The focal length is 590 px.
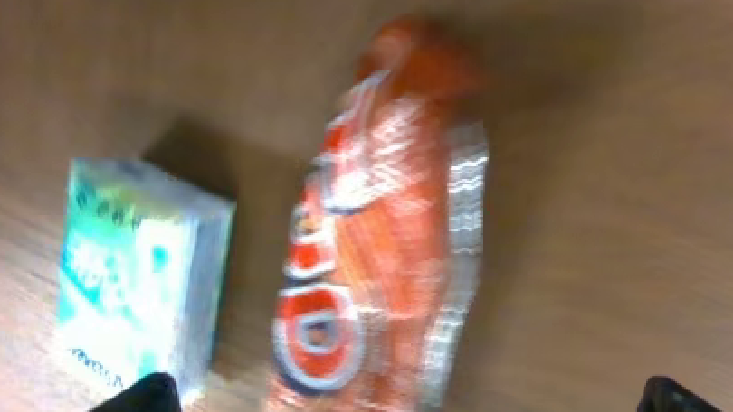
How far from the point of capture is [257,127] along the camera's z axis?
0.624 feet

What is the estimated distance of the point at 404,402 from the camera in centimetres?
16.4

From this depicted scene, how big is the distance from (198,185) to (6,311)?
0.407ft

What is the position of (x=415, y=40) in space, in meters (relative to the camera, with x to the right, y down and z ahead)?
(0.013, -0.042, 0.146)

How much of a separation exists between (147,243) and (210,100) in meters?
0.051

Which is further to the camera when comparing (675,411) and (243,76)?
(243,76)

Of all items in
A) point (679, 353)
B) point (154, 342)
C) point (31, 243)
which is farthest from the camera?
point (31, 243)

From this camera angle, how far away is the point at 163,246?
17.5 cm

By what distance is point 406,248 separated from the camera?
0.487ft

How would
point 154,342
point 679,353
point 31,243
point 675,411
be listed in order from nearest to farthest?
point 675,411 → point 679,353 → point 154,342 → point 31,243

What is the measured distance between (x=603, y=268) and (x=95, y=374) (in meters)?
0.162

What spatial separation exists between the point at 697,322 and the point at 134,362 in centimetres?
16.3

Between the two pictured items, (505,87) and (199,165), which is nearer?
(505,87)

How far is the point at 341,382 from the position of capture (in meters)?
0.164

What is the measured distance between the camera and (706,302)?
5.56 inches

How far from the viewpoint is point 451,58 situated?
0.470ft

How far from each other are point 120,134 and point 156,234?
0.197 feet

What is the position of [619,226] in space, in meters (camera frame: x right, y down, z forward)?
(0.065, 0.005, 0.147)

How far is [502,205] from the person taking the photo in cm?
16.0

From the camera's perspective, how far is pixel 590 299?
15.4 centimetres

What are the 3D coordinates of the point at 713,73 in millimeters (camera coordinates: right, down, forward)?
(82, -31, 132)

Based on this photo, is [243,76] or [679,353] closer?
[679,353]

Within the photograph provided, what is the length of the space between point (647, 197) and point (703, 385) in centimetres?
5.1
